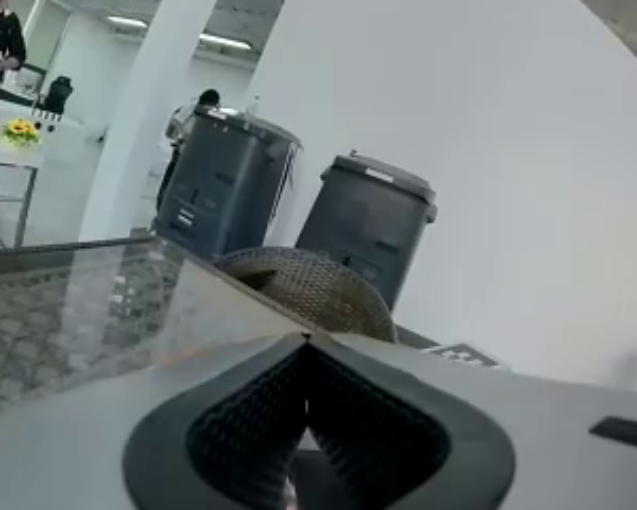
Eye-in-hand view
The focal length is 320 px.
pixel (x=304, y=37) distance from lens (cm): 207
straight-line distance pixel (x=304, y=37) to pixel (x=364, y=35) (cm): 47
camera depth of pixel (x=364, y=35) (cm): 197
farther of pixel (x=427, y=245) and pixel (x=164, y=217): pixel (x=427, y=245)
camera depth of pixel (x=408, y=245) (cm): 148
